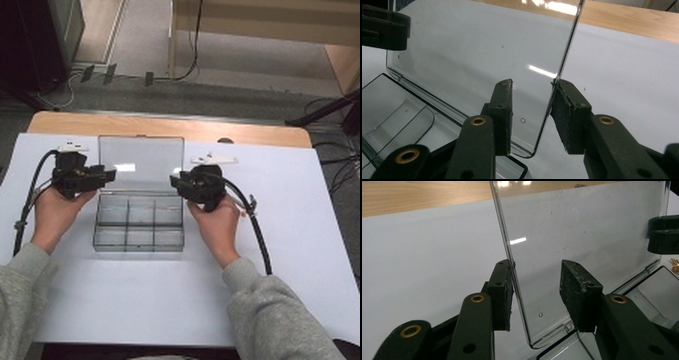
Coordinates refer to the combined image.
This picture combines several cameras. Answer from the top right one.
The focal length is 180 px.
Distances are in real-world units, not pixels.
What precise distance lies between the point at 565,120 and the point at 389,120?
0.680 ft

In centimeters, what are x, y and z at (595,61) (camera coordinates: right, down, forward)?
(8.6, -3.2, 19.9)

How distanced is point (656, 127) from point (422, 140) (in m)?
0.214

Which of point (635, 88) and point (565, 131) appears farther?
point (635, 88)

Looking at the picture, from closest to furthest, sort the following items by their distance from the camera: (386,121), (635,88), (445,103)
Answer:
(445,103) → (635,88) → (386,121)

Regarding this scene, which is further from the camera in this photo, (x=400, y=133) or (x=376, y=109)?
(x=376, y=109)

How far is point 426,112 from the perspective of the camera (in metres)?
0.172

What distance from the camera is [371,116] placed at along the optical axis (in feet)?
0.609

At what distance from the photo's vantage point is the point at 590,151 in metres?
0.071

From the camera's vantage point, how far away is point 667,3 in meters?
1.122

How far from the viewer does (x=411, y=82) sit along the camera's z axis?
0.544 ft

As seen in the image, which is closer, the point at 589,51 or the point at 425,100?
the point at 425,100

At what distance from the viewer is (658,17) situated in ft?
0.827

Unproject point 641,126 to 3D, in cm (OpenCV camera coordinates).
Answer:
(10.3, 3.1, 14.6)

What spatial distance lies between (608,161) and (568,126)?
0.079ft

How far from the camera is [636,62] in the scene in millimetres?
187

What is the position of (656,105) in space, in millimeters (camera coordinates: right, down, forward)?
(123, 14, 155)

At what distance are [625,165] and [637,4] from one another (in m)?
1.694

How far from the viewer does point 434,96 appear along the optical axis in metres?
0.153

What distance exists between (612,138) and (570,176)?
9.0cm

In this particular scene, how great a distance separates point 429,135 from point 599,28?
0.243 meters

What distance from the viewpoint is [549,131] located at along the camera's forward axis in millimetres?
159

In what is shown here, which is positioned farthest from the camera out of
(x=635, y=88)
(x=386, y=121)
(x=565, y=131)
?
(x=386, y=121)
